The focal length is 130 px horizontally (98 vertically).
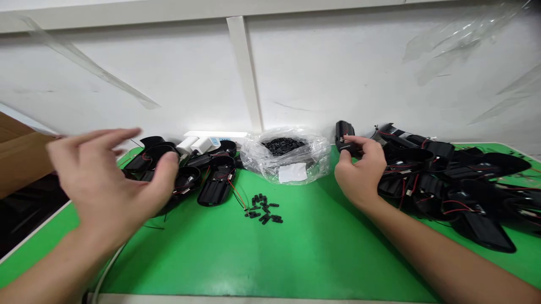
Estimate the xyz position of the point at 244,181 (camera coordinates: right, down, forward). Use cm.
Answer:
(-6.8, 9.1, 31.5)

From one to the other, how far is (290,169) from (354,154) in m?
0.14

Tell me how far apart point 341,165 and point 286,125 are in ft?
0.70

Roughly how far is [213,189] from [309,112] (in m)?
0.33

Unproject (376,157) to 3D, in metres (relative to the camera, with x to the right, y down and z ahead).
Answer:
(0.167, 0.011, 0.216)

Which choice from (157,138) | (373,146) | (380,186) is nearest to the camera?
(373,146)

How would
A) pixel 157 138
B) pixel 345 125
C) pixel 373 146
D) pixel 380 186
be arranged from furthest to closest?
1. pixel 157 138
2. pixel 345 125
3. pixel 380 186
4. pixel 373 146

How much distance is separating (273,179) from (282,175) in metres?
0.02

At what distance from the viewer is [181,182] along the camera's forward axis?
0.30 meters

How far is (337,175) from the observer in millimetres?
228

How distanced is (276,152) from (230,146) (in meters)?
0.13

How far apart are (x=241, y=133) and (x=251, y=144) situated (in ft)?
0.27

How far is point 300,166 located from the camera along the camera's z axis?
0.32m

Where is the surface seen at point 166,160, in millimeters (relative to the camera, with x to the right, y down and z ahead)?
(-135, 14, 168)

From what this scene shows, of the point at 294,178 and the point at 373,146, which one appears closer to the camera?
the point at 373,146

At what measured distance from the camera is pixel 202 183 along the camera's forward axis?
29.5cm

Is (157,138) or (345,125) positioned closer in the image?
(345,125)

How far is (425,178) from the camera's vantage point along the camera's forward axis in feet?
0.94

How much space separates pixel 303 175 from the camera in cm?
31.7

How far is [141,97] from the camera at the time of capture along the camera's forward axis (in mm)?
301

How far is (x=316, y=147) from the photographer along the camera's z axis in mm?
333

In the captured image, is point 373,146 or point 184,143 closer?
point 373,146

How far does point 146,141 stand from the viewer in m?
0.37
